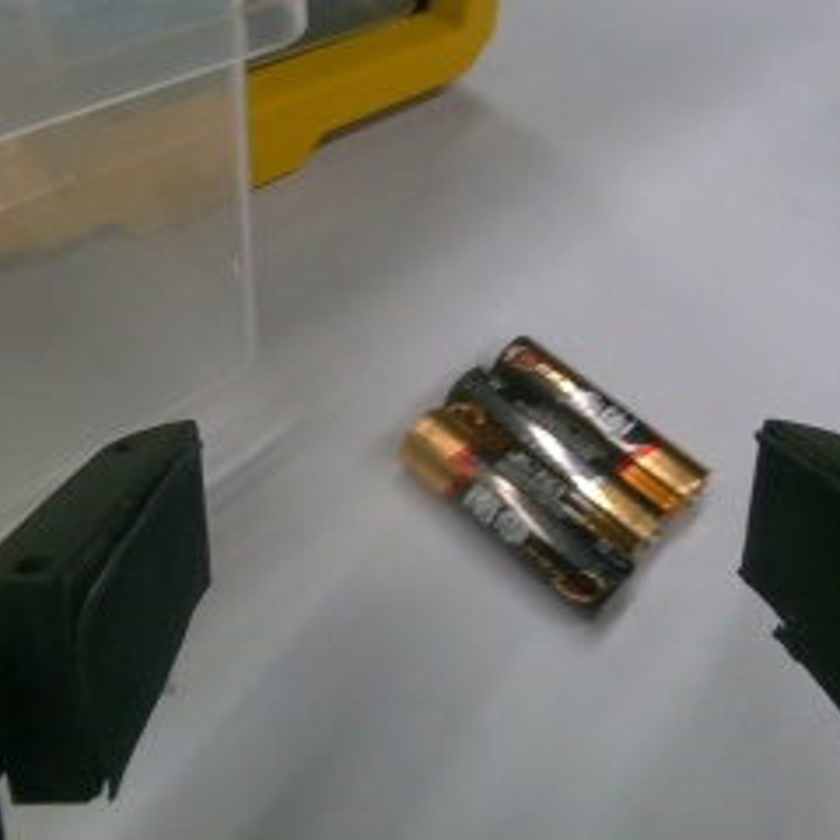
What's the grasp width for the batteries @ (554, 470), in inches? Width-wise, the batteries @ (554, 470) comes in at 2.0 in.
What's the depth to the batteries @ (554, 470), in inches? The distance between the camera and the batteries @ (554, 470) comes out to 5.9 in.
